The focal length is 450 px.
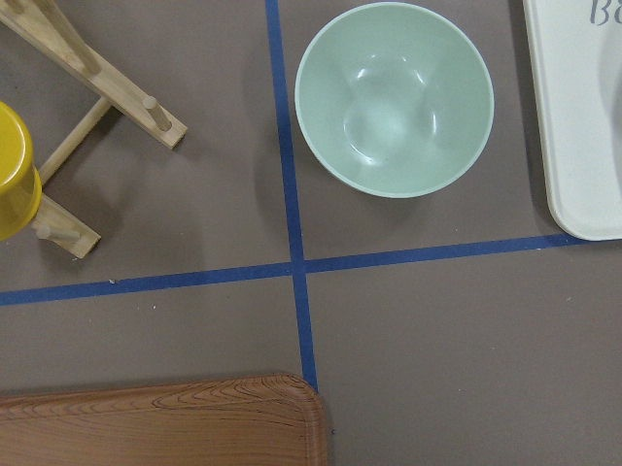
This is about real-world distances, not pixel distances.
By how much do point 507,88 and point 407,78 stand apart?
91 millimetres

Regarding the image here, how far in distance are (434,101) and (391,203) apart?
82 mm

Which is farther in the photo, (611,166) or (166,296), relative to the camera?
(611,166)

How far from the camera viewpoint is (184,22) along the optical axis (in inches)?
13.88

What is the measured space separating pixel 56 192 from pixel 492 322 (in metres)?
0.346

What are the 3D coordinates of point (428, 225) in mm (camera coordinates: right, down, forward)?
(92, -7, 353)

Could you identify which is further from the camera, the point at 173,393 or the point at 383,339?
the point at 383,339

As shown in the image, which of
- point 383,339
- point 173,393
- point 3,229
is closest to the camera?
point 3,229

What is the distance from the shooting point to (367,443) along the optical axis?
33.7 centimetres

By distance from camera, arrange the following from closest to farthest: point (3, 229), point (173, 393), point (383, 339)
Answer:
point (3, 229) → point (173, 393) → point (383, 339)

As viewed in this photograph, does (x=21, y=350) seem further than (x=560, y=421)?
No

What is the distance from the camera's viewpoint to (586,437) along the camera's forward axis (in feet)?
1.142

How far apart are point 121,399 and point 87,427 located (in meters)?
0.029

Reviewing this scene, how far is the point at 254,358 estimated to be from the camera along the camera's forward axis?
33.7 centimetres

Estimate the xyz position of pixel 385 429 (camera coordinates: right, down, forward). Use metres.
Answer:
(0.056, 0.147, 0.339)

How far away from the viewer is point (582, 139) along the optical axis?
0.364m

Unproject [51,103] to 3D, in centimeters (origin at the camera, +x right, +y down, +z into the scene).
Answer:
(-19.6, -9.9, 33.9)

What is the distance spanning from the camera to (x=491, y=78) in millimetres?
364

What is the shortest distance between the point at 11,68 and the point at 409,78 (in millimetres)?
300

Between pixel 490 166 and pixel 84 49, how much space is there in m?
0.301

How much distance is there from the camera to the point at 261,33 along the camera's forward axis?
1.168 feet

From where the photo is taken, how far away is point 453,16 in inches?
14.41

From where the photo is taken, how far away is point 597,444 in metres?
0.348
